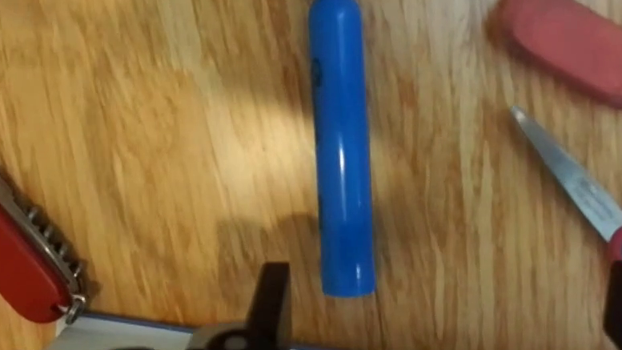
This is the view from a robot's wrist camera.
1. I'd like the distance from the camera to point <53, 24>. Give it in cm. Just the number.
19.8
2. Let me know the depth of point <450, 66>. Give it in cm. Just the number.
19.6
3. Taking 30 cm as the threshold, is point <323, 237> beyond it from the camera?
No
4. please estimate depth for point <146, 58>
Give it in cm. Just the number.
19.8
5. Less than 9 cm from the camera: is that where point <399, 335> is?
No
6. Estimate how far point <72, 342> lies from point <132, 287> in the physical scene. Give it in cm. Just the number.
2.7
